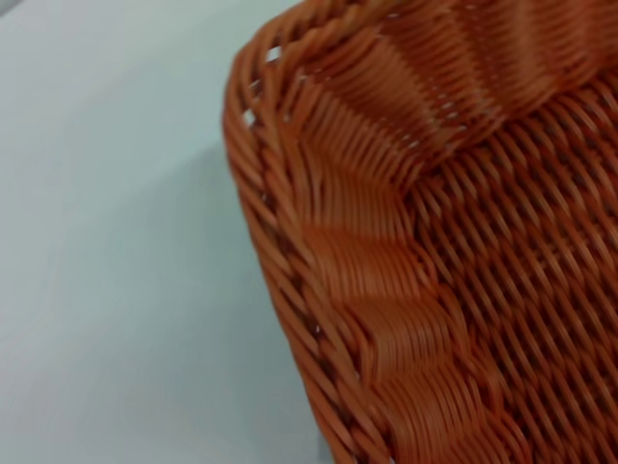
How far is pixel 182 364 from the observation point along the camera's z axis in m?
0.26

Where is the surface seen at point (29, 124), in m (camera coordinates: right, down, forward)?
(-0.147, -0.060, 0.321)

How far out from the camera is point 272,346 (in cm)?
25.8

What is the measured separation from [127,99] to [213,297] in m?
0.12

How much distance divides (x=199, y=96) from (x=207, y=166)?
0.126ft

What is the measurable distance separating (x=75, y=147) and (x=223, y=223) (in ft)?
0.32

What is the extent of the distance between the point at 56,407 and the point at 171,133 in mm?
140

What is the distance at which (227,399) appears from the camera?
0.26 meters

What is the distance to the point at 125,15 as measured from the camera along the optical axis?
318mm

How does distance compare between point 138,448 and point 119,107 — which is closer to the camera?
point 138,448

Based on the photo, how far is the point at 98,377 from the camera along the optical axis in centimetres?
27.1

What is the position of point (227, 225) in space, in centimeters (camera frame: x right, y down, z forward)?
(-3.5, -0.4, 27.4)

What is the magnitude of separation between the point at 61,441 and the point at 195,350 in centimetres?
7.3

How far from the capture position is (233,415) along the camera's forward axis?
10.11 inches

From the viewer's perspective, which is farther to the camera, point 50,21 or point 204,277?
point 50,21

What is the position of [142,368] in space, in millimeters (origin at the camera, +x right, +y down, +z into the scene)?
(-72, 61, 267)

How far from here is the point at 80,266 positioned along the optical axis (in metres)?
0.29

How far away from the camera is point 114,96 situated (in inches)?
12.22

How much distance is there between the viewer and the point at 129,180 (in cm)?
29.6

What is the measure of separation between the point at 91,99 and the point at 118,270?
0.321 feet
